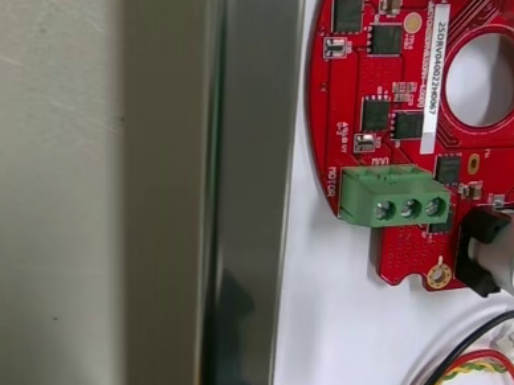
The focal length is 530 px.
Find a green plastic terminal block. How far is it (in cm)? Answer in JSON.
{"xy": [371, 196], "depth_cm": 10.6}
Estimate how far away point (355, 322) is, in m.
0.126
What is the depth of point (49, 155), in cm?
8.4
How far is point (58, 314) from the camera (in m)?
0.093
